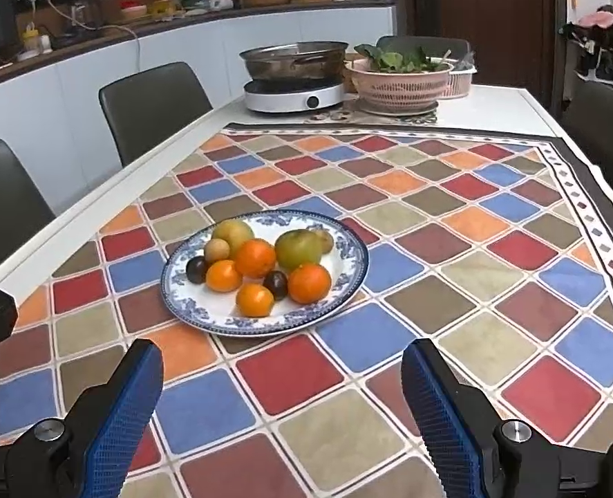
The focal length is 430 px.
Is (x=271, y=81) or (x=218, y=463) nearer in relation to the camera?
(x=218, y=463)

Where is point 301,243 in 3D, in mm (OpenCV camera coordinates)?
(-5, -5, 416)

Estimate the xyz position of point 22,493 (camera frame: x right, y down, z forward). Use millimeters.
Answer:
(-50, 45, 55)

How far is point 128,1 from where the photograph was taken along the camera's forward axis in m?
1.753

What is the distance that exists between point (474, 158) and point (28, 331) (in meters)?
0.695

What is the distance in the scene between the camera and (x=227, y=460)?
0.269m

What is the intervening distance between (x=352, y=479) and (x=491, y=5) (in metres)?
2.509

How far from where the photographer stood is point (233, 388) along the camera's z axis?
12.79 inches

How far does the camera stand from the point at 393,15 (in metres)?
1.838

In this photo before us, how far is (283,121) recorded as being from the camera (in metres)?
0.927

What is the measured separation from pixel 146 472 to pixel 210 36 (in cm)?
203.7

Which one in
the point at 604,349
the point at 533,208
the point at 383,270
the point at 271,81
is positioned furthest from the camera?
the point at 271,81

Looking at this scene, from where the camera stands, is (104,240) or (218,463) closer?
(218,463)

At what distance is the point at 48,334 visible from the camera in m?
0.383

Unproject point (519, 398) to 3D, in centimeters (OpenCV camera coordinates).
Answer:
(16.6, 11.7, 28.8)

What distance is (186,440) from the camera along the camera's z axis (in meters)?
0.283

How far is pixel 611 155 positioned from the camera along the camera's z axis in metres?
0.638

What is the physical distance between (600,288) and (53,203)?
1.331 m

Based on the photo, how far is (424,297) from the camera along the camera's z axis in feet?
1.312

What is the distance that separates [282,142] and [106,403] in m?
0.752

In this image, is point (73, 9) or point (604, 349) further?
point (73, 9)

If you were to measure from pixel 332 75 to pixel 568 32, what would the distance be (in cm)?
168.6

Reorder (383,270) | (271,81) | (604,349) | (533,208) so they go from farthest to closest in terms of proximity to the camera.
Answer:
(271,81), (533,208), (383,270), (604,349)
